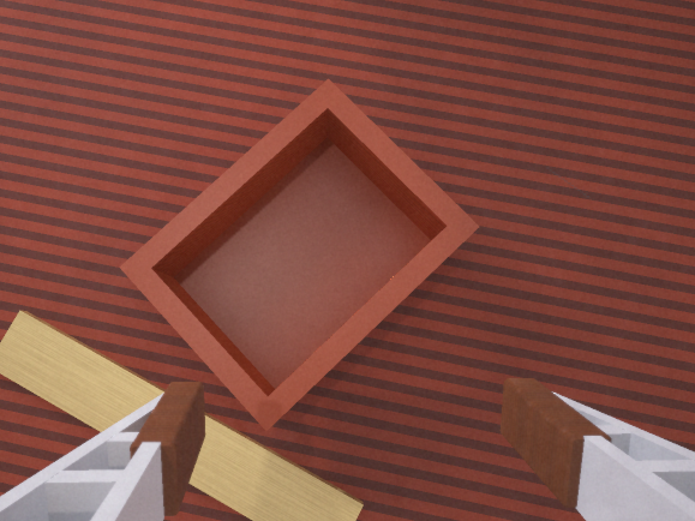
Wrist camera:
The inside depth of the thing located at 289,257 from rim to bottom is 2.9cm.
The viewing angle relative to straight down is 10°.
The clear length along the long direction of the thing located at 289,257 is 9.5cm.
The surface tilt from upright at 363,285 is 90°.
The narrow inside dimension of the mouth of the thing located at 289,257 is 6.7cm.
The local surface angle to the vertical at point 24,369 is 90°.
